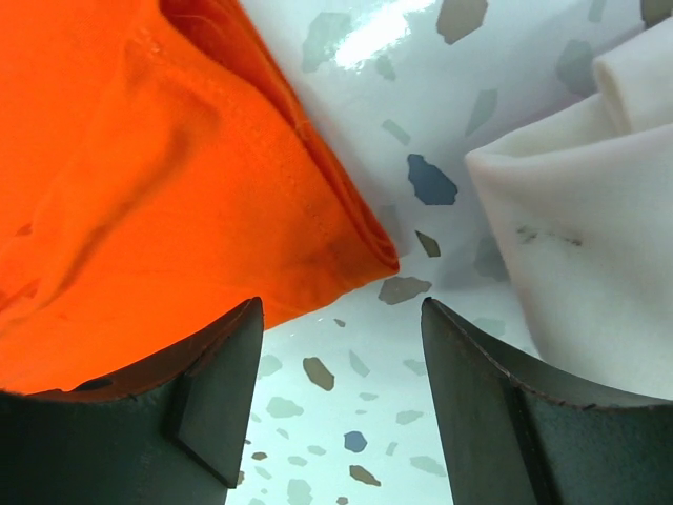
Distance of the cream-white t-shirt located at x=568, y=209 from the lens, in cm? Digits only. 9.2
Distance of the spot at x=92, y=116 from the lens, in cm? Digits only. 15.4
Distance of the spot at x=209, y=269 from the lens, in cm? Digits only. 17.5
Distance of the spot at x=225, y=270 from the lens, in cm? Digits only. 17.3
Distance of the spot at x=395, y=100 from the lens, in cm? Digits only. 13.1
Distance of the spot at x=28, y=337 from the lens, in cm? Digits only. 21.8
